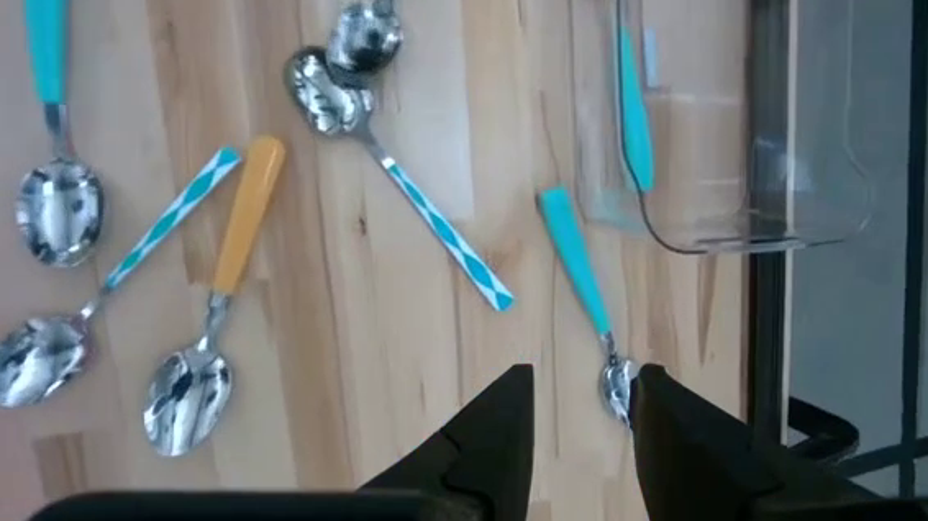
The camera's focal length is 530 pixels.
(1) If the orange handle located at (264,164) were turned to face away from the slanting teal handle located at (554,202), which way would it face in the image, right or left?
Solution: left
(2) If the slanting teal handle located at (554,202) tows the orange handle located at (264,164) behind it, which way is the pair heading in the image, left or right?
Solution: right
(3) If someone accidentally deleted half the image and the teal-and-white patterned handle located at (223,163) vanished, which half went, left or right?
Solution: left
(4) To slide the teal-and-white patterned handle located at (223,163) toward the centre of the photo, which side of it should you push on, right or left?
Solution: left
